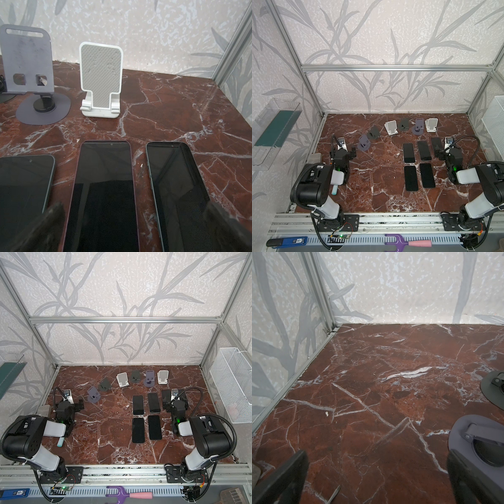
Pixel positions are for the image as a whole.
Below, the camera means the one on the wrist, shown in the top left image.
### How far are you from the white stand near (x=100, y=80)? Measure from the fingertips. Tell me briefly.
The distance from the fingertips to the white stand near (x=100, y=80) is 0.191 meters.

